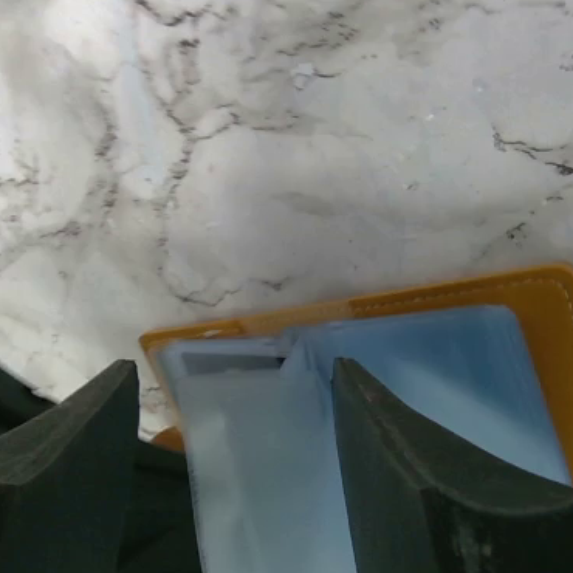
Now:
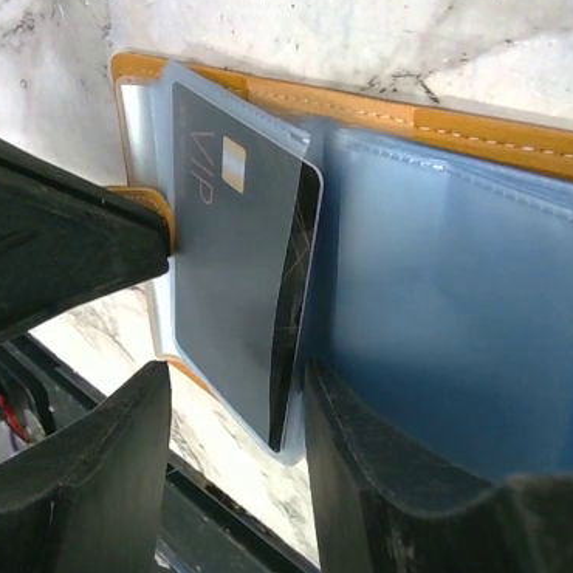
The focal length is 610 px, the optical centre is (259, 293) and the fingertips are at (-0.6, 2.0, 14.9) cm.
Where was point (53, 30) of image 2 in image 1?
[101, 237]
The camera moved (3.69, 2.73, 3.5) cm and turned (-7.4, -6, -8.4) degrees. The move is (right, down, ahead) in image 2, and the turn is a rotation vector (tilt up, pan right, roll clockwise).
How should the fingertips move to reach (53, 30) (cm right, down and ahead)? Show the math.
Same point in image 1: (101, 237)
Lens distortion: small
Corrected for the turn = (101, 237) rotated by (7.4, 6, 8.4) degrees = (180, 140)
Shift in x = 180 - 53 = 127 px
Pixels from centre = 180 - 259 = -79 px
Depth = (focal length × move right - pixels from centre × move ahead) / shift = (610 × 3.69 - (-79) × 3.5) / 127 = (2250.9 - (-276.5)) / 127 = 2527.4 / 127 = 19.9 cm
Right of the camera = (x - centre x) × depth / focal length = (53 - 259) × 19.9 / 610 = -6.7 cm
Down from the camera = (y - centre y) × depth / focal length = (30 - 293) × 19.9 / 610 = -8.6 cm
From the fingertips = (right, down, depth) - fingertips = (-6.7, -8.6, 19.9) - (-0.6, 2.0, 14.9) = (-6.1, -10.6, 5.0) cm
If I closed now, would that point be between the fingertips? no
